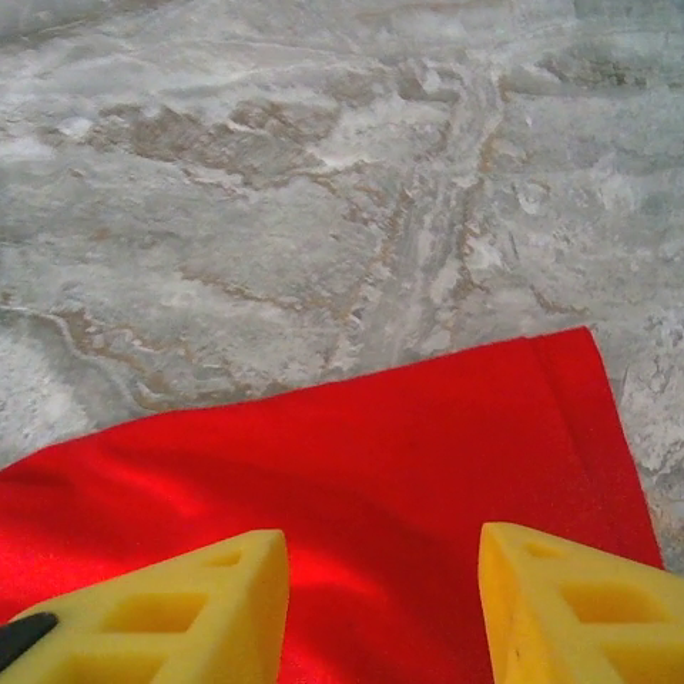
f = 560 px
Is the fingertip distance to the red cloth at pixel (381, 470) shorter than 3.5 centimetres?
no

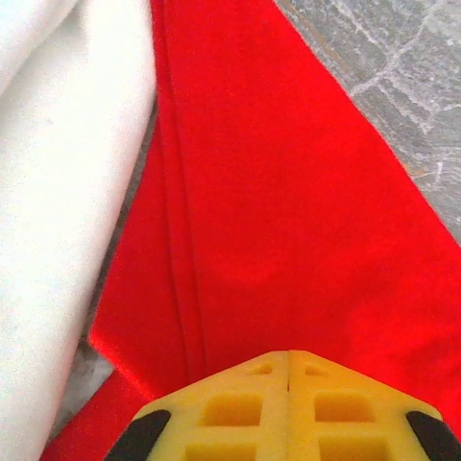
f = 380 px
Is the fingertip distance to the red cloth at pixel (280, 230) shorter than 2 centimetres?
no

